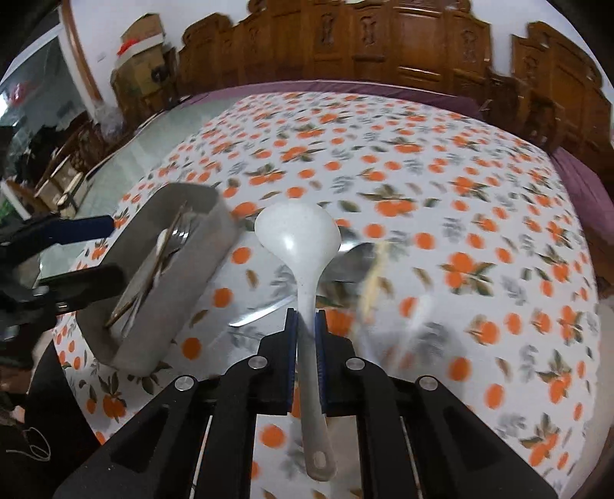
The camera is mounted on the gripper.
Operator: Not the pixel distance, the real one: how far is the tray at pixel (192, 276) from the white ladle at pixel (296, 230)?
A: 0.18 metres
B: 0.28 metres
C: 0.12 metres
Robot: C
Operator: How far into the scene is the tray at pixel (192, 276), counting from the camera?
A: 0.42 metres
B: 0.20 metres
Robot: B
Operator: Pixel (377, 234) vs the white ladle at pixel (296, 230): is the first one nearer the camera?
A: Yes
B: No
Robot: B
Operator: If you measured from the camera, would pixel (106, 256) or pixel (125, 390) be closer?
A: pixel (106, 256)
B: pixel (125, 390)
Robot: B
